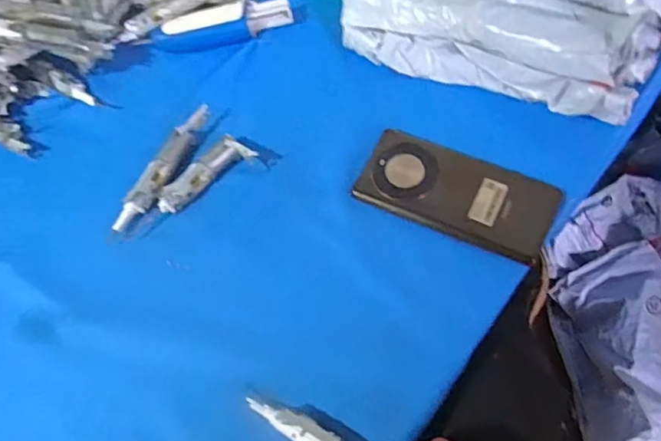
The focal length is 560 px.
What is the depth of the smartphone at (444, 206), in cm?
47.9
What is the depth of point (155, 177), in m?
0.485
